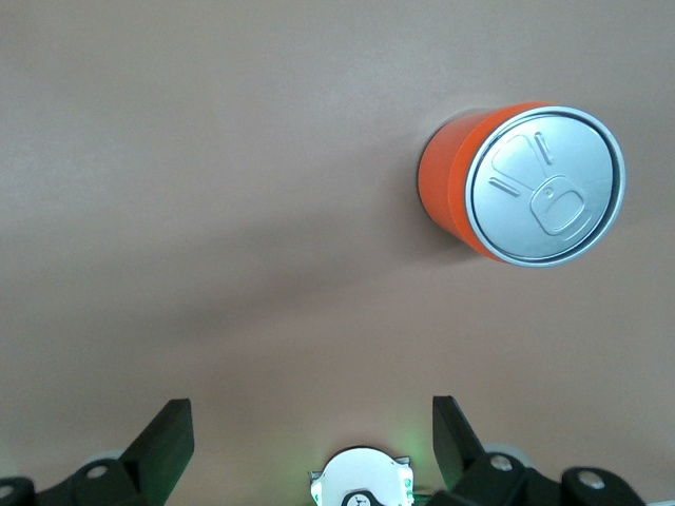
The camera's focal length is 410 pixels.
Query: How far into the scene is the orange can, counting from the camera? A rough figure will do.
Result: 412 millimetres.
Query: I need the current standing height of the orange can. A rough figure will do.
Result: 203 millimetres.
